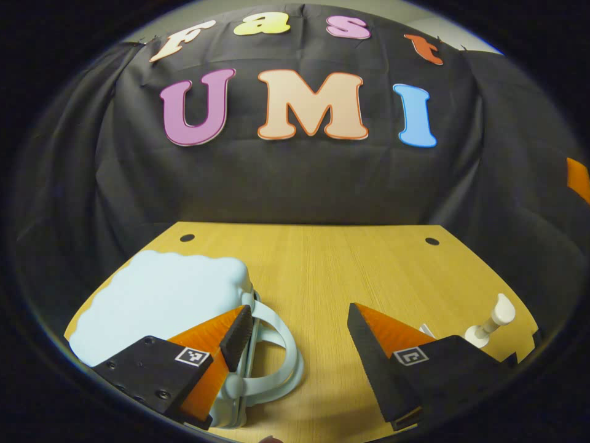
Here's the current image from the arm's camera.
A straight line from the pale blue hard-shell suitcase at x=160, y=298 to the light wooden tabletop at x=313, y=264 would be 368mm long.
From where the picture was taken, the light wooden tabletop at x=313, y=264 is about 476mm away.
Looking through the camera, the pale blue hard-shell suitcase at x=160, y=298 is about 168mm away.
